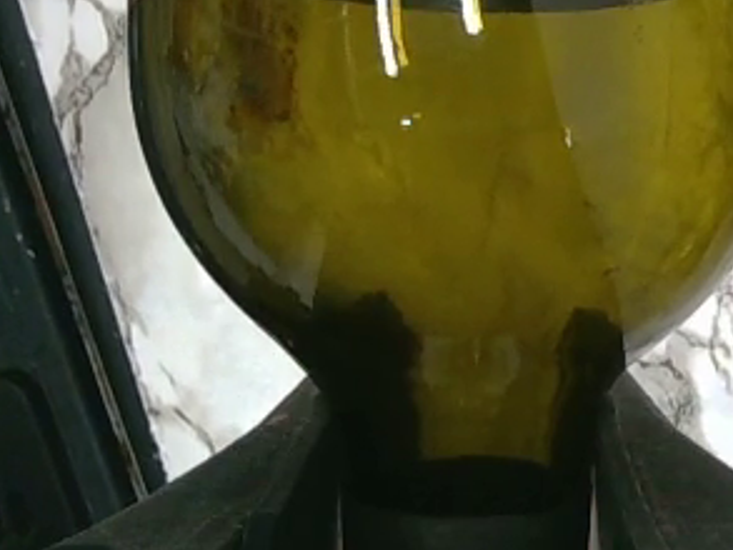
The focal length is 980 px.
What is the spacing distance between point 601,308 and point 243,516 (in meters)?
0.037

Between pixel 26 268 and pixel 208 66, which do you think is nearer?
pixel 208 66

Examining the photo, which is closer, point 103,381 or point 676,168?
point 676,168

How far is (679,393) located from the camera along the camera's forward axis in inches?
11.01

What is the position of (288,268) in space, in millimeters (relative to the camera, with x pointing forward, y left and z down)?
(97, 7, -1)

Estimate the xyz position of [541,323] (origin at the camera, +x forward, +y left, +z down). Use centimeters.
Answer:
(9.2, -1.7, 0.5)

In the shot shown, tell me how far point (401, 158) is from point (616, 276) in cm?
2.3

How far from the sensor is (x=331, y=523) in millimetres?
112

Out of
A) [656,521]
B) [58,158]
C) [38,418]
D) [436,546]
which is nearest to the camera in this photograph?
[656,521]

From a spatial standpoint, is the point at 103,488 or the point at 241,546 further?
the point at 103,488

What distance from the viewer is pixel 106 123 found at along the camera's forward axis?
0.290 metres

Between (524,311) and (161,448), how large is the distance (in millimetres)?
242

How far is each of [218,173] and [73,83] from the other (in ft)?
0.690

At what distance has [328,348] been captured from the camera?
0.102 meters

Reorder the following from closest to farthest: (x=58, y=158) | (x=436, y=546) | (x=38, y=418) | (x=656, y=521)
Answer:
1. (x=656, y=521)
2. (x=436, y=546)
3. (x=58, y=158)
4. (x=38, y=418)

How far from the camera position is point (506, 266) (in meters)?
0.088

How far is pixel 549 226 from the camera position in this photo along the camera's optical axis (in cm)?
8.6

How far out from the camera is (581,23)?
0.079 meters

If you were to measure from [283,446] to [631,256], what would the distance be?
4.3cm

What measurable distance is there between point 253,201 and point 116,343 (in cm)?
22.5

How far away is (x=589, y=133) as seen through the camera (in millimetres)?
82

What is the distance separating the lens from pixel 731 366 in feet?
0.901

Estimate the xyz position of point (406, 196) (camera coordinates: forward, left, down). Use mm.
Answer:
(86, -4, -7)
